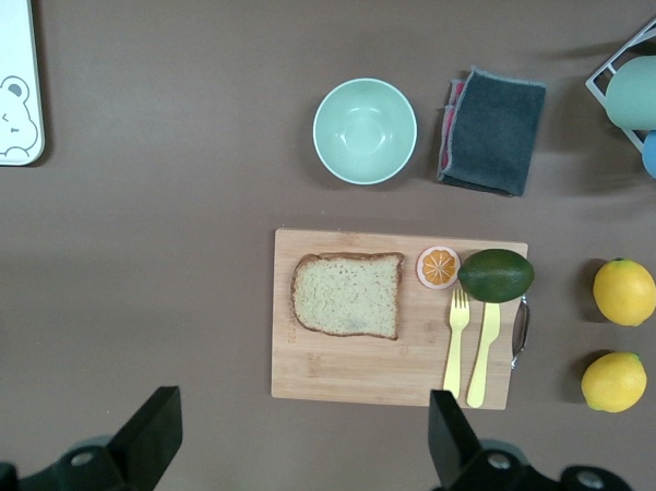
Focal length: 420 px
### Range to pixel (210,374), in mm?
605 mm.

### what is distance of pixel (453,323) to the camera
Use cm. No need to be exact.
56 cm.

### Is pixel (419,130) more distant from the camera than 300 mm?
Yep.

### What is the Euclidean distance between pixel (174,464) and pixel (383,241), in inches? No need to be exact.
18 in.

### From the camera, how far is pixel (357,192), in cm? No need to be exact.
55 cm.

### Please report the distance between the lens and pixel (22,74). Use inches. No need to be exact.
21 in.

